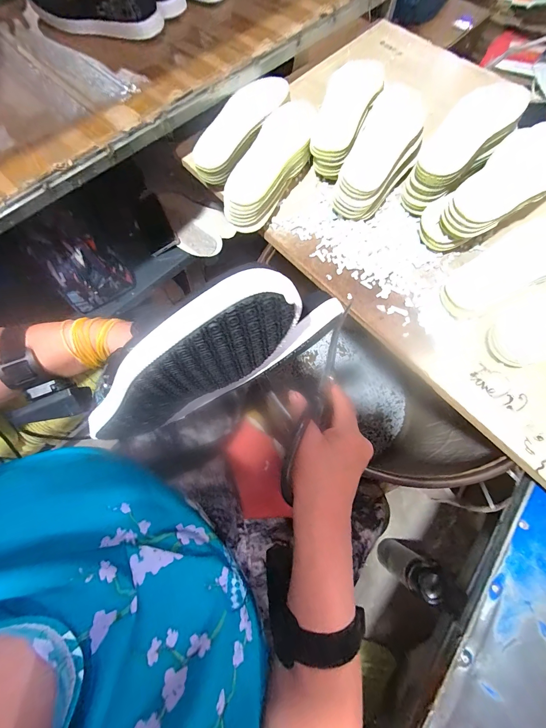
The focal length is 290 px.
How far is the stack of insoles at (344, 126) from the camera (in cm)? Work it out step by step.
Opposite edges: (374, 60), (316, 173)
True size ≈ 22.2 cm
Size in pixels = sqrt((374 - 316)^2 + (173 - 60)^2) = 127 px
Depth = focal length * true size / size in pixels = 290 * 22.2 / 127 = 50.7 cm
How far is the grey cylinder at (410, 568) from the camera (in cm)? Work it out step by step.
Opposite edges: (377, 547), (443, 597)
True size ≈ 21.2 cm
Size in pixels = sqrt((443 - 377)^2 + (597 - 547)^2) = 83 px
Depth = focal length * true size / size in pixels = 290 * 21.2 / 83 = 74.1 cm
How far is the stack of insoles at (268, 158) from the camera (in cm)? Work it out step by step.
Opposite edges: (311, 104), (231, 224)
True size ≈ 24.1 cm
Size in pixels = sqrt((311 - 231)^2 + (224 - 104)^2) = 144 px
Depth = focal length * true size / size in pixels = 290 * 24.1 / 144 = 48.5 cm
